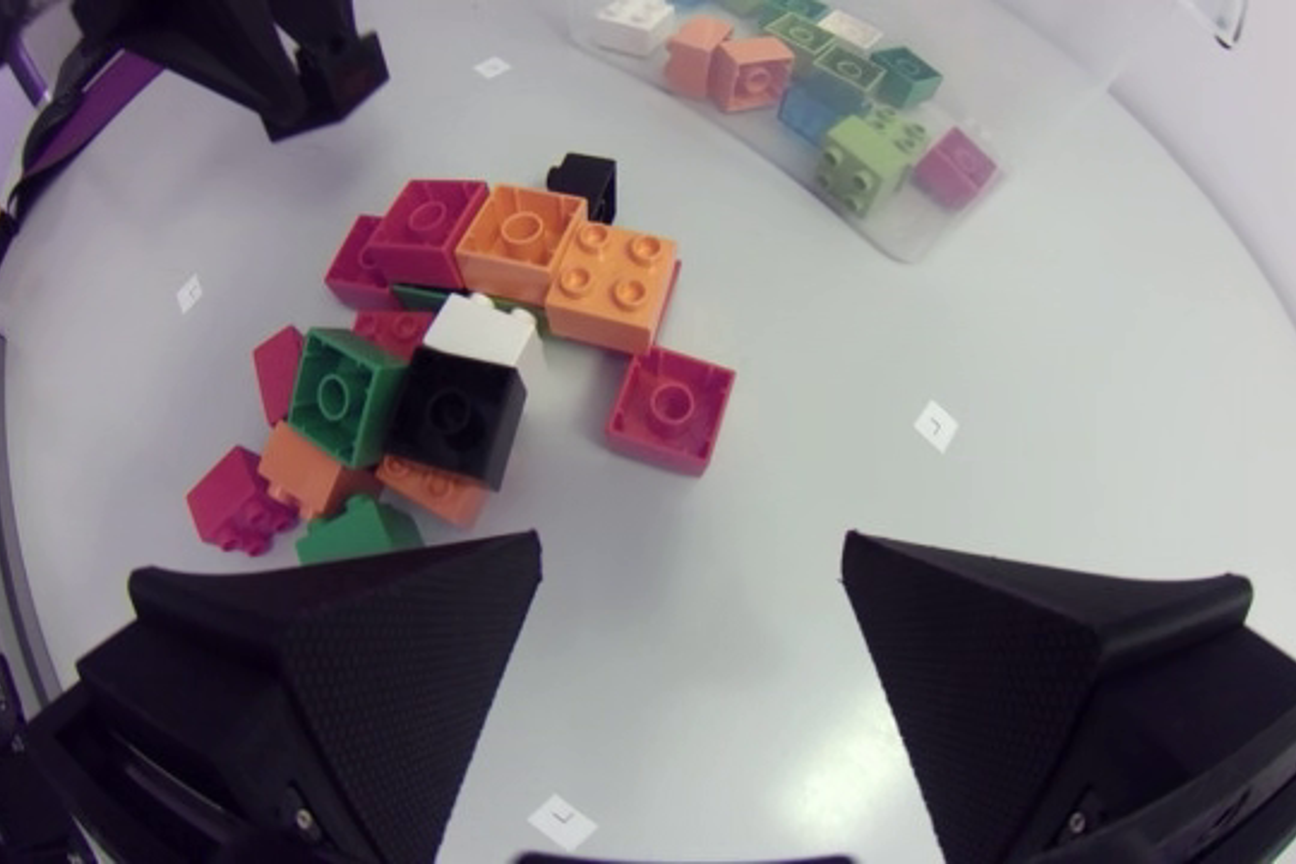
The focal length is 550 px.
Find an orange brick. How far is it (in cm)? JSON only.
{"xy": [606, 303], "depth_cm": 14.8}
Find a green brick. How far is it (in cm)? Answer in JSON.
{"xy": [349, 370], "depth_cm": 13.6}
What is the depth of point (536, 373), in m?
0.177
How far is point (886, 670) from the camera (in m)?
0.084
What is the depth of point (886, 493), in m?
0.185
